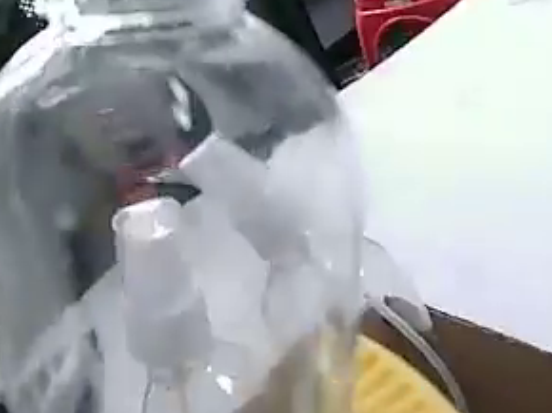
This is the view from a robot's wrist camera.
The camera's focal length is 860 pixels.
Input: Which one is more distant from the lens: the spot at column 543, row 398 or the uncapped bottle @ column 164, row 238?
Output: the spot at column 543, row 398
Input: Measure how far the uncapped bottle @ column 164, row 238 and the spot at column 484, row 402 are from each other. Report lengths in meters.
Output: 0.183 meters
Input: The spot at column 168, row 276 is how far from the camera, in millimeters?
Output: 112 millimeters
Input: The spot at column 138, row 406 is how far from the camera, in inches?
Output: 4.6 inches
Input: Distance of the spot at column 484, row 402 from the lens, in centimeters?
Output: 26.9 centimeters
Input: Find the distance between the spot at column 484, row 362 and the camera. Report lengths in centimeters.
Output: 26.0 centimeters
